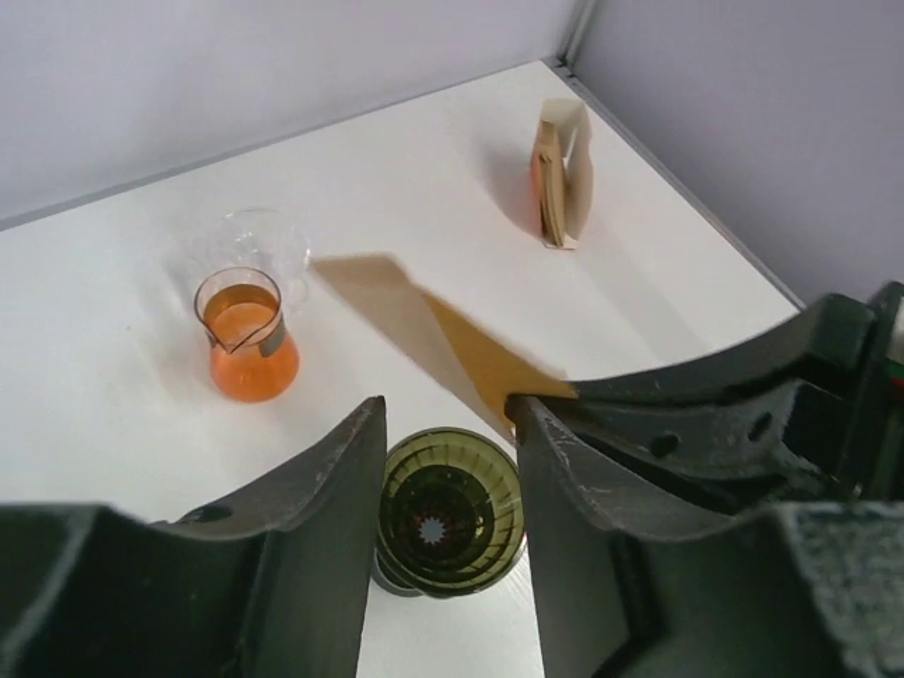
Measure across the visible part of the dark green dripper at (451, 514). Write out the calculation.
Actual size ≈ 10.7 cm
Edges: (445, 598), (458, 428)
Apparent size = √((458 - 445)² + (598 - 428)²) = 170 px
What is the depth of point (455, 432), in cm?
37.6
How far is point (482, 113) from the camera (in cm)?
85.4
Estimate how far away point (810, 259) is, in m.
0.808
